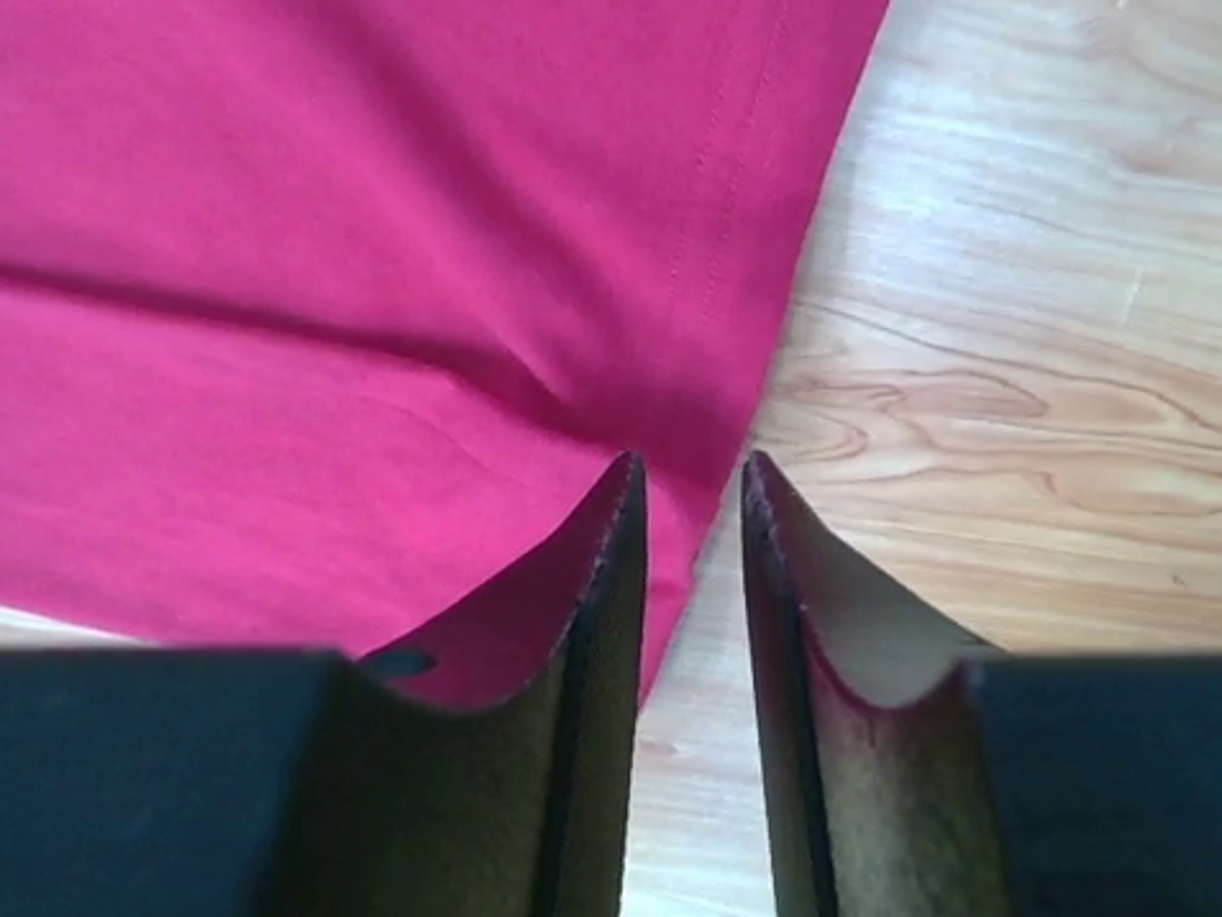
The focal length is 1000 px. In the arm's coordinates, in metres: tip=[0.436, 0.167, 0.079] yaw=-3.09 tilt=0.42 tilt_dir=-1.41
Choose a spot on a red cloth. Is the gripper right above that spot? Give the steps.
Red cloth: pixel (372, 90)
Spot straight below the gripper: (709, 327)
Error right in the image ≈ -0.061 m
Error up in the image ≈ 0.047 m
Image right, in the arm's axes = (cos(yaw), sin(yaw)) = (cos(-3.09), sin(-3.09)) = (-0.999, -0.052)
Image up, in the arm's axes = (-sin(yaw), cos(yaw)) = (0.052, -0.999)
Move = error right * image right + error up * image up = -0.061 * (-0.999, -0.052) + 0.047 * (0.052, -0.999) = (0.063, -0.044) m
New position = tip + move = (0.436, 0.167) + (0.063, -0.044) = (0.499, 0.123) m
Distance to move = sqrt(0.063^2 + (-0.044)^2) = 0.077 m
Lined up (within 0.02 m)? 0.077 >= 0.02, so no
